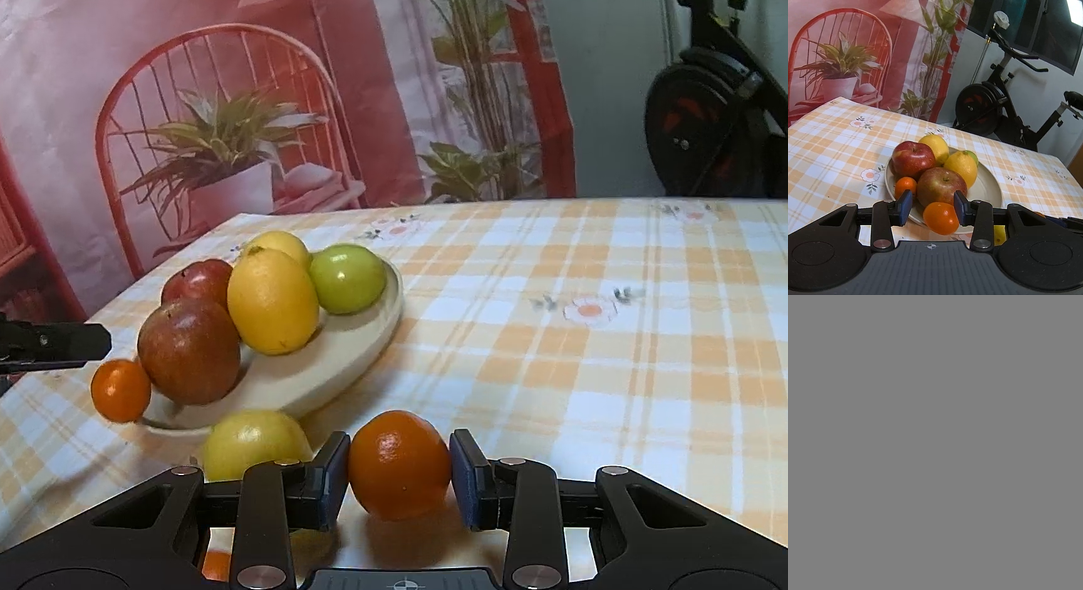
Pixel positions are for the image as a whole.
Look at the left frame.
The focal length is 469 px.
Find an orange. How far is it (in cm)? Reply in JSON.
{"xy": [400, 465], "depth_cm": 13.1}
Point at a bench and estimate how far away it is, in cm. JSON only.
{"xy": [673, 370], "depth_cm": 19.3}
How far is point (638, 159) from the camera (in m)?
1.32
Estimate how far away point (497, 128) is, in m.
0.86
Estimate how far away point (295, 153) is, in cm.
72.0
